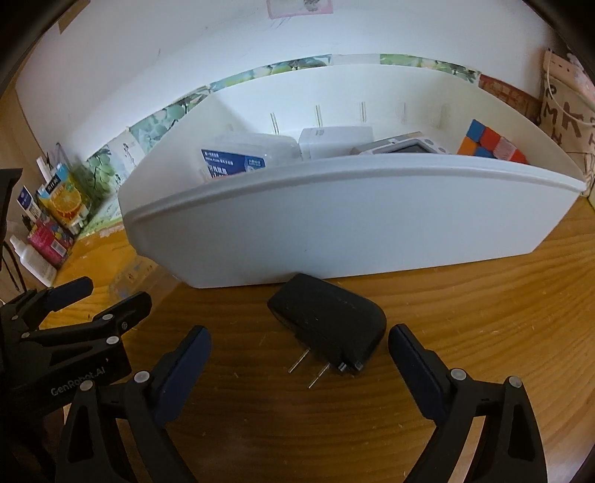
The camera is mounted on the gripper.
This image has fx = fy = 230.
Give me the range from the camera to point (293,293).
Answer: 120 millimetres
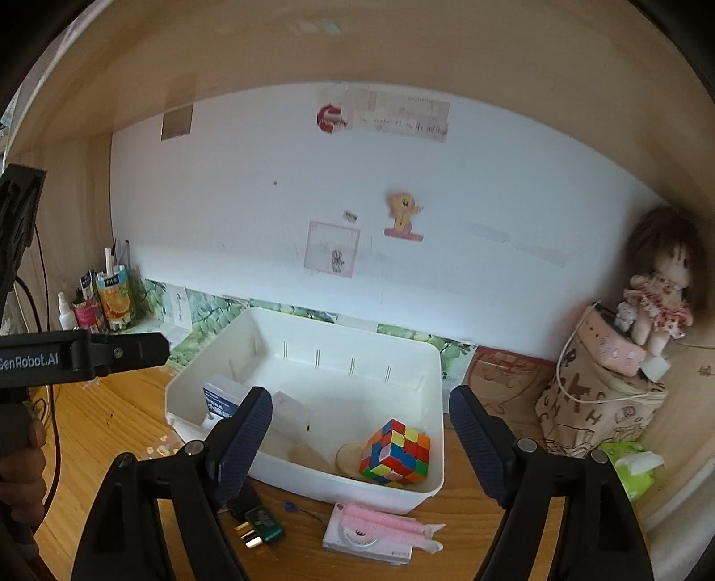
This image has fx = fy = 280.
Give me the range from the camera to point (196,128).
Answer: 309 millimetres
